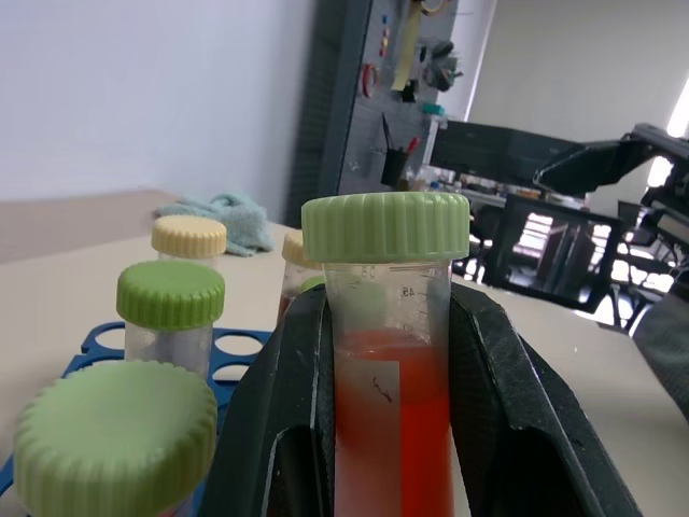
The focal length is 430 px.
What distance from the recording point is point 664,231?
0.225 meters

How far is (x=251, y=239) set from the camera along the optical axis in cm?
55.5

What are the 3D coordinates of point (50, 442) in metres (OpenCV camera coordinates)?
(-0.052, 0.031, 0.074)

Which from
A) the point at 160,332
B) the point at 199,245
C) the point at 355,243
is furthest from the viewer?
the point at 199,245

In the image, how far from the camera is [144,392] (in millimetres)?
90

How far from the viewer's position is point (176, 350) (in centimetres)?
13.9

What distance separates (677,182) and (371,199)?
22.2 cm

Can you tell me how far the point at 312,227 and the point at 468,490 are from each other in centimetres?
5.4

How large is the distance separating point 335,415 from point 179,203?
1.991 ft

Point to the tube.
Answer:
[389, 355]

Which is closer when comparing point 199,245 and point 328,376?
point 328,376

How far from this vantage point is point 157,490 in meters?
0.074

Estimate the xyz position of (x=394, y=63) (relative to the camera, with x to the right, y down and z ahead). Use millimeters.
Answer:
(155, -604, 1261)

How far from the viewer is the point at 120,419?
0.082 meters

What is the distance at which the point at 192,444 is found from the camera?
8.0 cm

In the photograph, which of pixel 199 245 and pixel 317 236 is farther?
pixel 199 245

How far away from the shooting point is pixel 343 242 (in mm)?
77
